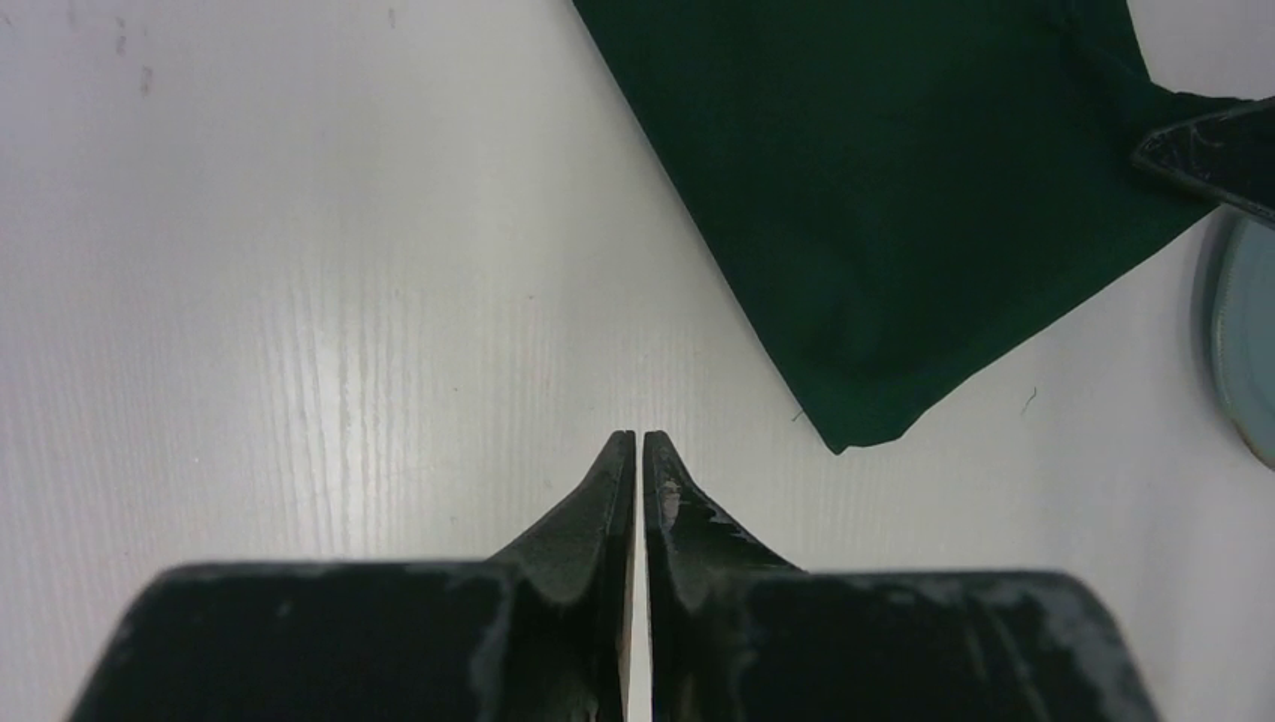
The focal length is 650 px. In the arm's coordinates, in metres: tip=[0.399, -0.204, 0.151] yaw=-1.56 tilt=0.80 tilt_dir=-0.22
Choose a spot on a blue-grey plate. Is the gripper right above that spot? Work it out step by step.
Blue-grey plate: at (1241, 354)
Where the gripper would land: (568, 372)
Gap right in the picture ≈ 0.372 m
Gap up in the picture ≈ 0.001 m
Picture right, in the arm's axes = (cos(yaw), sin(yaw)) = (cos(-1.56), sin(-1.56)) = (0.011, -1.000)
Picture up, in the arm's axes = (-sin(yaw), cos(yaw)) = (1.000, 0.011)
Move = gap right · picture right + gap up · picture up = 0.372 · (0.011, -1.000) + 0.001 · (1.000, 0.011) = (0.005, -0.372) m
Target = tip + move = (0.399, -0.204) + (0.005, -0.372) = (0.404, -0.576) m
Length of the move = √(0.005² + (-0.372)²) = 0.372 m
Lined up (within 0.02 m)? 0.372 ≥ 0.02, so no
